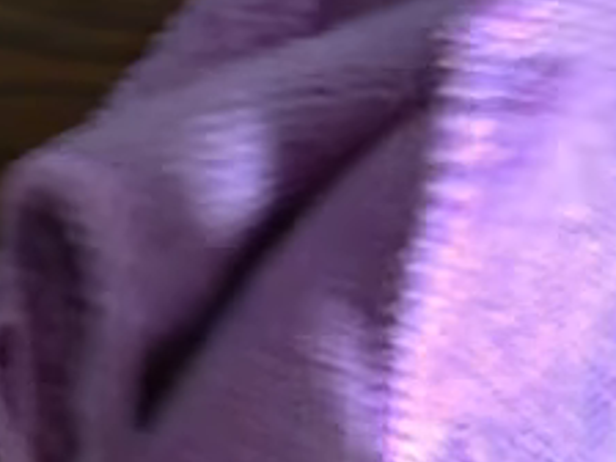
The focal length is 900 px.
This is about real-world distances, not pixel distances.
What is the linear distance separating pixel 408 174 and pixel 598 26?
0.046 meters

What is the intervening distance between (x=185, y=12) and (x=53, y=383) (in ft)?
0.202

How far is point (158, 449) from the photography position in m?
0.103

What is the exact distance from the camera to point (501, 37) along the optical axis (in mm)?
113

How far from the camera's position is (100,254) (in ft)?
0.326

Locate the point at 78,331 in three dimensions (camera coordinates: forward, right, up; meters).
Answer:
(0.104, -0.028, -0.012)

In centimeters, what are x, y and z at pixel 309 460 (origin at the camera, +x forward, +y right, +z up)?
(10.1, 0.0, -2.6)

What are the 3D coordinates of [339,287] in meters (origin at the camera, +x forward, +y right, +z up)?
(0.104, 0.003, -0.006)

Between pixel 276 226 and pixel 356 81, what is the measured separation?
19mm

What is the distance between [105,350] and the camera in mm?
103

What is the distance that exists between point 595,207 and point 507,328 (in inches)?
1.11

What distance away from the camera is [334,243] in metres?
0.105

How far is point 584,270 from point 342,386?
0.190 feet

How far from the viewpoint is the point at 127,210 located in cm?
9.9

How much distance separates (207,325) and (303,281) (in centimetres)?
1.3

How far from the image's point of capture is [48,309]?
4.10 inches

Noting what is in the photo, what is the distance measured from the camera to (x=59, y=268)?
0.102 metres

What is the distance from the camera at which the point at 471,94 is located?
0.108 meters
